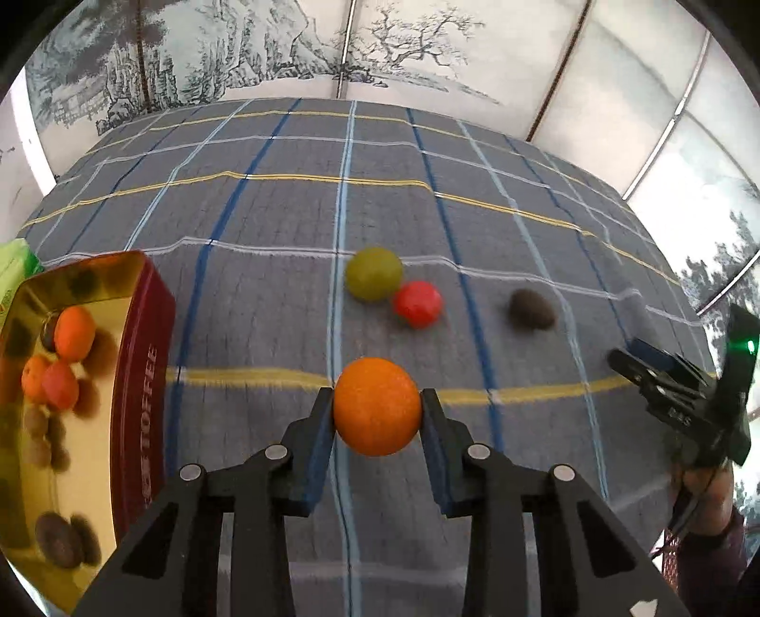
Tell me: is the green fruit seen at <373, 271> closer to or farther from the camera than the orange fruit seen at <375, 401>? farther
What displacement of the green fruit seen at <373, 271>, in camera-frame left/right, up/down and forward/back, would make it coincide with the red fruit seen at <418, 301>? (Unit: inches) right 1.1 inches / down 0.8 inches / back 0.1 inches
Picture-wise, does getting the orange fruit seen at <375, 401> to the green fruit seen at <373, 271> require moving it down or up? up
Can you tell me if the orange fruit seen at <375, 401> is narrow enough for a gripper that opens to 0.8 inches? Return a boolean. false
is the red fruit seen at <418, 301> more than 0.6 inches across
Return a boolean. true
